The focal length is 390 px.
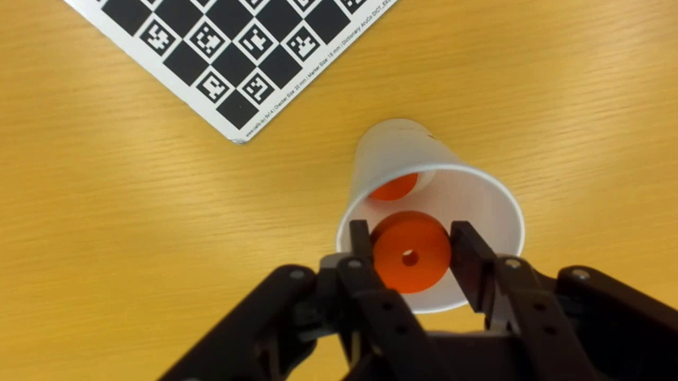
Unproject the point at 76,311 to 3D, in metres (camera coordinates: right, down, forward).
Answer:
(-0.234, 0.106, 0.344)

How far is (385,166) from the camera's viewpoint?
174mm

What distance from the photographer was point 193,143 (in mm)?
271

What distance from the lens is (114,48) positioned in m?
0.240

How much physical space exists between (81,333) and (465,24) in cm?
40.8

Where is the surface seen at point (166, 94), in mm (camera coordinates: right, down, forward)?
(-114, -64, 254)

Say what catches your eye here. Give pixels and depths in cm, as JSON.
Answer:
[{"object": "orange disc", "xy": [410, 278], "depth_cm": 16.7}, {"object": "white cup", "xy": [400, 145], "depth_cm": 20.0}]

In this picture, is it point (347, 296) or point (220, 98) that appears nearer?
point (347, 296)

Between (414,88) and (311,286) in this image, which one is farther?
(414,88)

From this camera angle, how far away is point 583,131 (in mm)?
276

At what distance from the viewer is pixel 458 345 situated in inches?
3.64

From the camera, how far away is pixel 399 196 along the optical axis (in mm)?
277

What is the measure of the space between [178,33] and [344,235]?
0.518ft

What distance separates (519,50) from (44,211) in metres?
0.357

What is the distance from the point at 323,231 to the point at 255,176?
2.75 inches

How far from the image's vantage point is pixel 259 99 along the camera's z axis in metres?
0.250

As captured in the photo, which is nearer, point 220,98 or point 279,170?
point 220,98

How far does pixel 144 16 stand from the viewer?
8.69 inches
